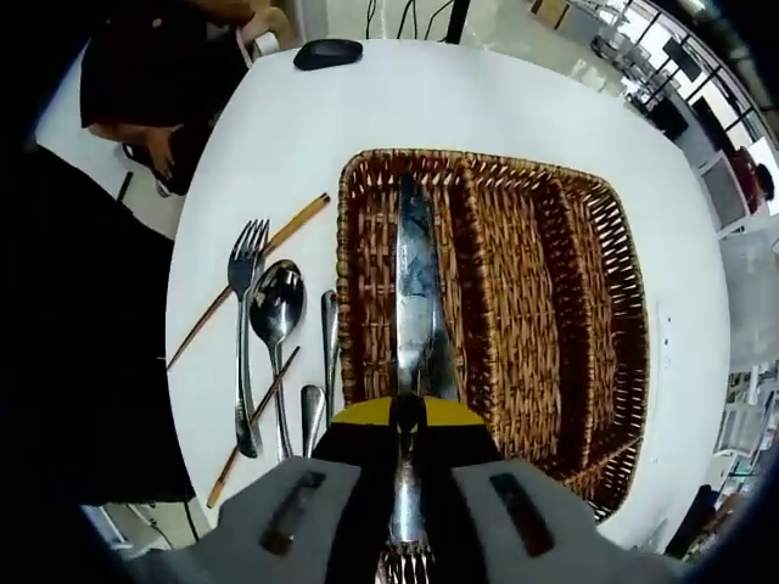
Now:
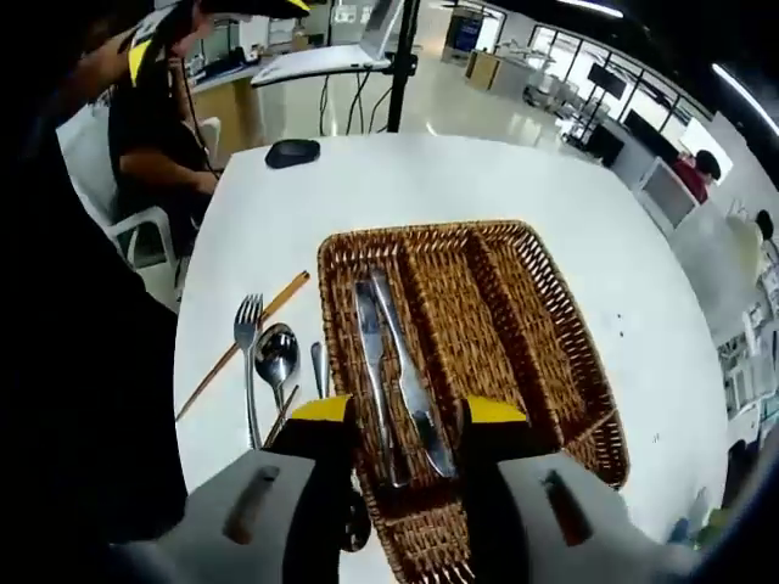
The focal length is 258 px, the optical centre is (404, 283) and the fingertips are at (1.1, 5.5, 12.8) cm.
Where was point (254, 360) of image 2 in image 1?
[249, 307]
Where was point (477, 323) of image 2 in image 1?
[535, 294]
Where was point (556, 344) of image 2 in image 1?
[609, 340]
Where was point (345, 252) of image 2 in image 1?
[380, 174]
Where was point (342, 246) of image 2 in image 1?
[377, 166]
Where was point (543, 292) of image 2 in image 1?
[610, 272]
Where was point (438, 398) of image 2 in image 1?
[470, 388]
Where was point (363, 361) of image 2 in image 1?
[386, 324]
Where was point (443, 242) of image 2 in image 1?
[511, 180]
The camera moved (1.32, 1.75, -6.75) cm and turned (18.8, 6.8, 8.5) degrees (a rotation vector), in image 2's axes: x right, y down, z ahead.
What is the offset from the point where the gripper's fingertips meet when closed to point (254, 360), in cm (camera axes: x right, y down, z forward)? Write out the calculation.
In image 1: (249, 307)
Lens distortion: too large to triangulate
Depth ~ 21.3 cm
Right of the camera ~ -14.7 cm
Down from the camera ~ 7.5 cm
Offset = (right, down, depth) - fingertips = (-14.7, 7.5, 21.3) - (1.1, 5.5, 12.8) = (-15.8, 2.0, 8.5) cm
Between the fingers? no
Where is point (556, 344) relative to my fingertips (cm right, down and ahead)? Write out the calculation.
In image 1: (609, 340)
Lens distortion: too large to triangulate
Depth ~ 26.1 cm
Right of the camera ~ 18.1 cm
Down from the camera ~ 7.3 cm
Offset = (right, down, depth) - fingertips = (18.1, 7.3, 26.1) - (1.1, 5.5, 12.8) = (17.0, 1.8, 13.3) cm
Between the fingers? no
